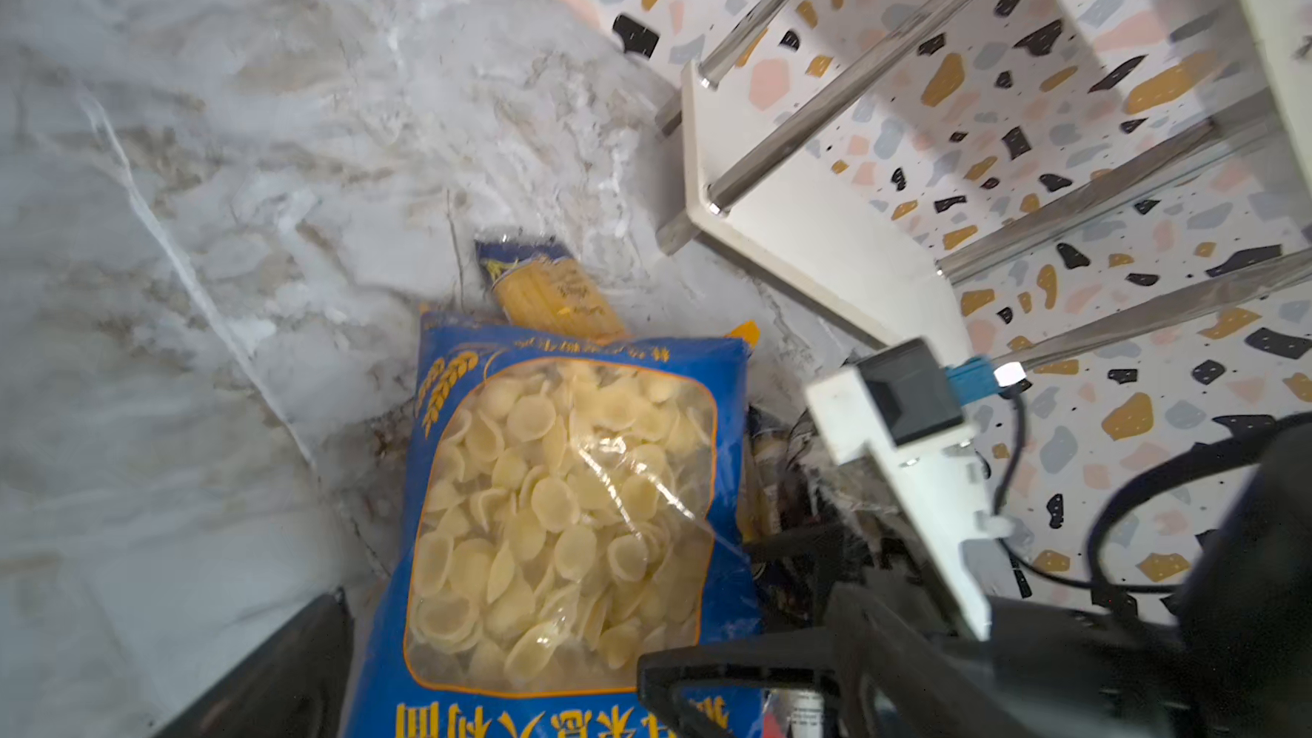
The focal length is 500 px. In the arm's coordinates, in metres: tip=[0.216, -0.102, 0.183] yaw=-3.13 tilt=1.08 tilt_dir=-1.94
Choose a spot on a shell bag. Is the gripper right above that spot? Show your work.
Shell bag: at (566, 509)
Where the gripper would land: (401, 633)
Gap right in the image ≈ 0.051 m
Gap up in the image ≈ 0.040 m
Image right, in the arm's axes = (cos(yaw), sin(yaw)) = (cos(-3.13), sin(-3.13)) = (-1.000, -0.012)
Image up, in the arm's axes = (-sin(yaw), cos(yaw)) = (0.012, -1.000)
Move = gap right × image right + gap up × image up = 0.051 × (-1.000, -0.012) + 0.040 × (0.012, -1.000) = (-0.051, -0.041) m
Target = tip + move = (0.216, -0.102) + (-0.051, -0.041) = (0.165, -0.143) m
Distance to move = √((-0.051)² + (-0.041)²) = 0.065 m
Lined up (within 0.02 m)? 0.065 ≥ 0.02, so no
